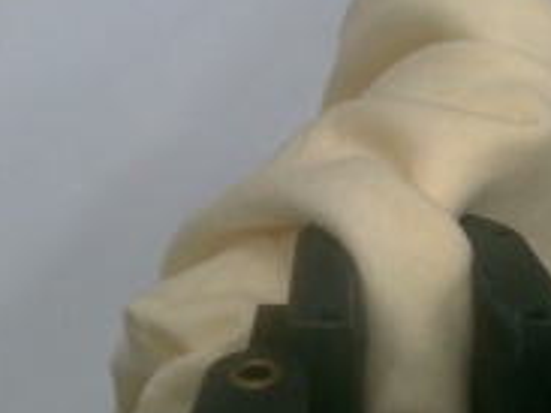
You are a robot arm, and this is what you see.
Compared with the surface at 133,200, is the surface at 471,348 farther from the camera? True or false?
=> False
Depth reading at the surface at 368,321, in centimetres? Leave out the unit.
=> 8.7
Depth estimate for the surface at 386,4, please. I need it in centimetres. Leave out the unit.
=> 14.5
